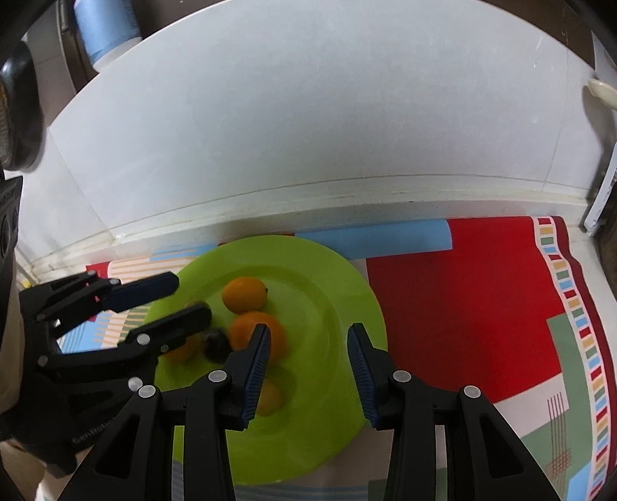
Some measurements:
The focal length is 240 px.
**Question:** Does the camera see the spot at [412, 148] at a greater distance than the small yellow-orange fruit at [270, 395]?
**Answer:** yep

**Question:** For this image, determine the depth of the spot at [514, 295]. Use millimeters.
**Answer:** approximately 164 millimeters

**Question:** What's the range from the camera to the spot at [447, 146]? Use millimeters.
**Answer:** approximately 182 millimeters

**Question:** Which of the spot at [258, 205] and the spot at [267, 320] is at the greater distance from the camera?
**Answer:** the spot at [258, 205]

